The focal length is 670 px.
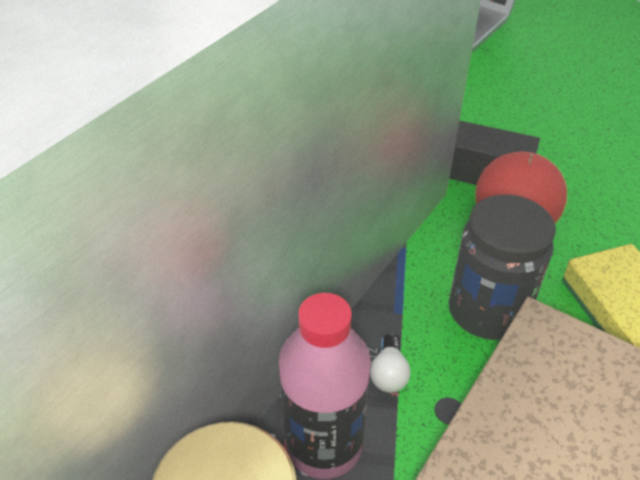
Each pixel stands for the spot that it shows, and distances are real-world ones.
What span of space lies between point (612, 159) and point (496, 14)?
0.311m

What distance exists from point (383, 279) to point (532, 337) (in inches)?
6.59

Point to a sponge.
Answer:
(609, 290)

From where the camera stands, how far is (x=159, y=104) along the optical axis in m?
0.272

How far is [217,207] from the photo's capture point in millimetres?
339

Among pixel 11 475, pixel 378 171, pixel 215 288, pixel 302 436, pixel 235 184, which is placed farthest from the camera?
pixel 378 171

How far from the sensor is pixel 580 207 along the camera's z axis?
2.198ft

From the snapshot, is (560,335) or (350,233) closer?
(560,335)

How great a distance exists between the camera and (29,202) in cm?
23.7

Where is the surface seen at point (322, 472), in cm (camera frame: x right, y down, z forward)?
(0.2, 16.2, 46.7)

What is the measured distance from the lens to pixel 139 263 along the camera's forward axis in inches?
11.97

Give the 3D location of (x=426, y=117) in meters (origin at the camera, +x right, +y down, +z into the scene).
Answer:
(0.086, -0.099, 0.542)

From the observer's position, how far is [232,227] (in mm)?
359

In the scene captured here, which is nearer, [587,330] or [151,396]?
[151,396]

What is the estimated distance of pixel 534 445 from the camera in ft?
1.345

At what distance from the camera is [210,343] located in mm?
392

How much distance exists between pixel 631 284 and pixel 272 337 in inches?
12.24

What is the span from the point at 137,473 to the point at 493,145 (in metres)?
0.459

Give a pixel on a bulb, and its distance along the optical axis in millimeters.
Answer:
(390, 366), 503 millimeters
